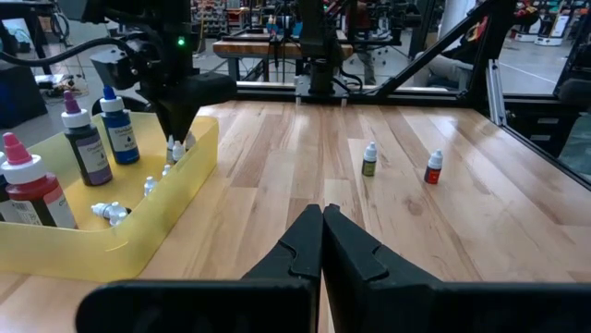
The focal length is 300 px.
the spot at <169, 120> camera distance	36.2cm
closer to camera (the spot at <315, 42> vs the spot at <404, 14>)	the spot at <315, 42>
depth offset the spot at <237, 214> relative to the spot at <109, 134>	-7.4cm
